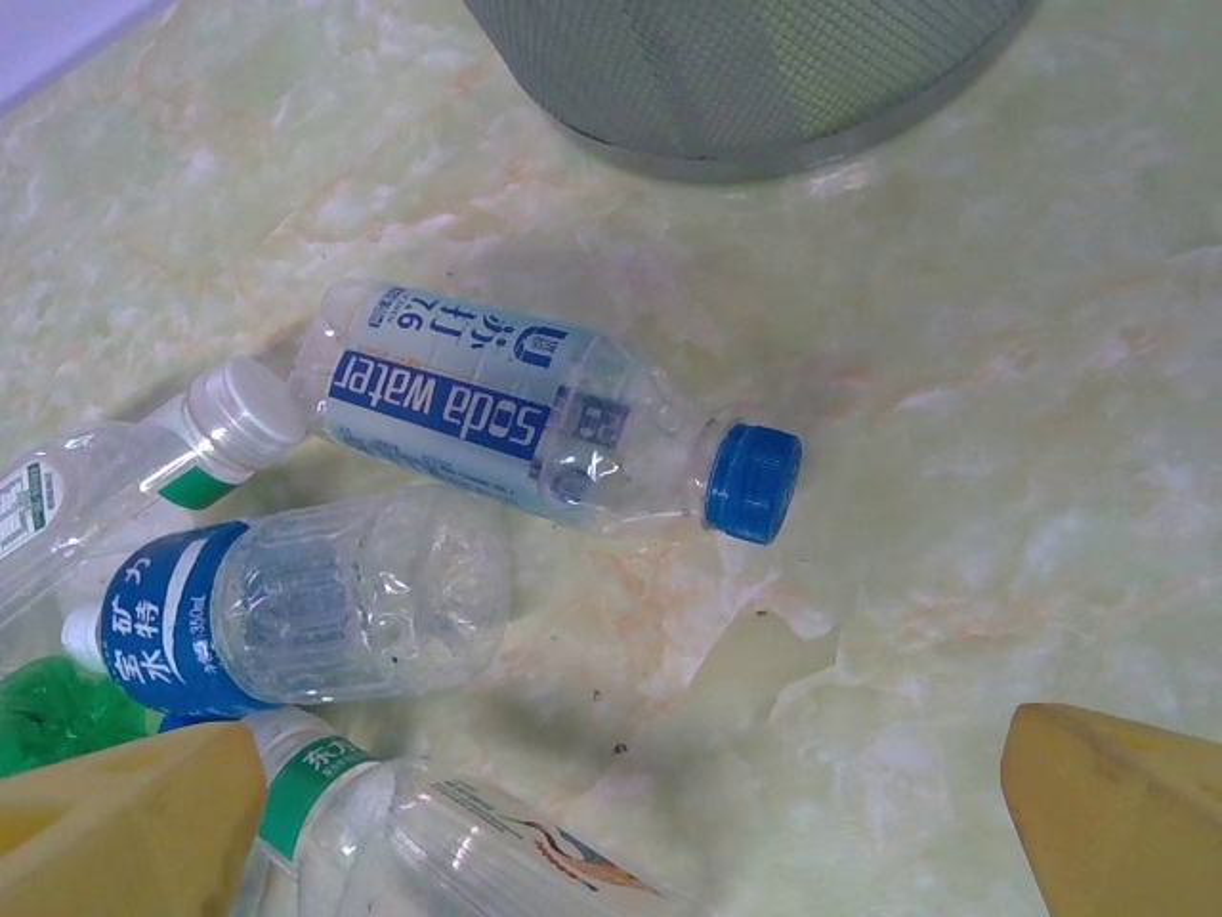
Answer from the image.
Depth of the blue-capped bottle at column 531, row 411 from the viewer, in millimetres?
207
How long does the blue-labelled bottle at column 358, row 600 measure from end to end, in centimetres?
16.0
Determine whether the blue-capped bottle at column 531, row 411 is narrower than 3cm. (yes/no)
no
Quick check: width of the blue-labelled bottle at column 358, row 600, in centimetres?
5.8
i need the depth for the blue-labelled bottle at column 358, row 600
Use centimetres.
20.5
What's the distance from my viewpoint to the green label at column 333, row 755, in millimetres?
233
